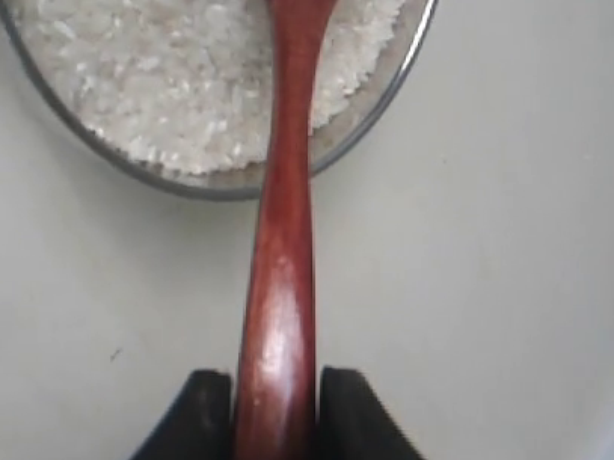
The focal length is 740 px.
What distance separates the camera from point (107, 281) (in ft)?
0.82

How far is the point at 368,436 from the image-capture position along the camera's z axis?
9.5 cm

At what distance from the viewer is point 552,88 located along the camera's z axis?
426 mm

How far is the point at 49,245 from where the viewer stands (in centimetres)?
23.1

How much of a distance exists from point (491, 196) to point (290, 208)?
0.31m

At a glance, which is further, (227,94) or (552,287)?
(552,287)

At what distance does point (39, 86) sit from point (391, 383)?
291mm

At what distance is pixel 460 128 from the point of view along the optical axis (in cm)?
37.3

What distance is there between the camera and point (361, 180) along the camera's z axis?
12.98 inches

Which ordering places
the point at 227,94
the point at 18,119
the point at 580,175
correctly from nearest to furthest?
1. the point at 227,94
2. the point at 18,119
3. the point at 580,175

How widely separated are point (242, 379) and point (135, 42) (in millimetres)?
94

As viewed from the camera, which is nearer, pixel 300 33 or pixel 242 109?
pixel 300 33

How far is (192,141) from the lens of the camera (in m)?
0.19

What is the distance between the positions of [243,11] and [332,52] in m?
0.04

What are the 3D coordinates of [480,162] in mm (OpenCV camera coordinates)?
(91, -36, 395)

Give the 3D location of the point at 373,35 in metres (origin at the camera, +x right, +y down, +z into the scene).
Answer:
(0.020, -0.058, 0.222)

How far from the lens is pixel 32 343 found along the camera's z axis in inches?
9.36

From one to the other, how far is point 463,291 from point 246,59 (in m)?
0.26

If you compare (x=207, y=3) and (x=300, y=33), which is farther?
(x=207, y=3)

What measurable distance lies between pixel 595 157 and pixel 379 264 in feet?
0.69

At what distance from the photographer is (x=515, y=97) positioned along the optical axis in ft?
1.31

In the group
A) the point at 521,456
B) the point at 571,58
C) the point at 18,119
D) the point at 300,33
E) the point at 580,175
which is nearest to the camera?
the point at 300,33

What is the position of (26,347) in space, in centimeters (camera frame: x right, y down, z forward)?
(-9.0, 3.8, 23.6)
